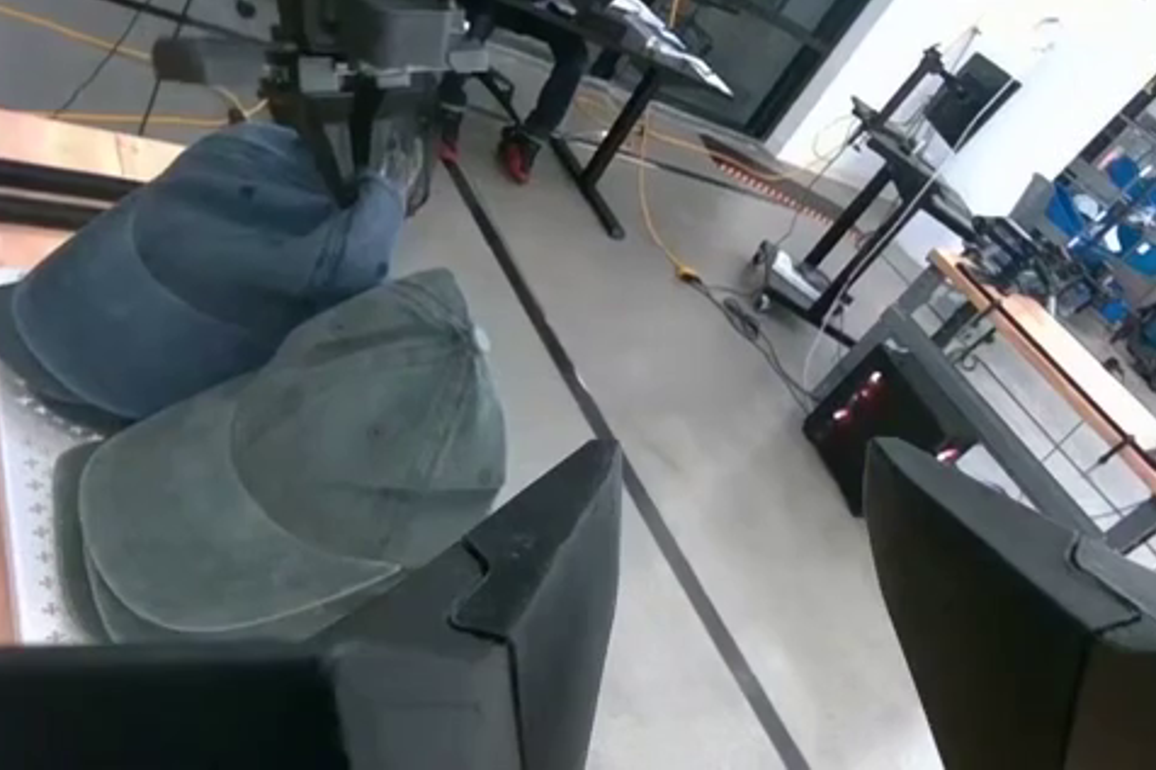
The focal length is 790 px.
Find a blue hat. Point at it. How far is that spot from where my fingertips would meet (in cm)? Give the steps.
Where the fingertips would meet: pixel (756, 467), depth ≈ 10.9 cm
Blue hat: pixel (161, 304), depth ≈ 48.3 cm
Forward = object depth - fingertip depth = 48.3 - 10.9 = 37.4 cm
Right of the fingertips ≈ -33.1 cm
Down from the fingertips ≈ -3.6 cm
Distance = √(forward² + right² + down²) = √(37.4² + (-33.1)² + (-3.6)²) = 50.1 cm
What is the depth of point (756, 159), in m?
5.590
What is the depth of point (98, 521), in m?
0.404
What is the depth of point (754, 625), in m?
2.208
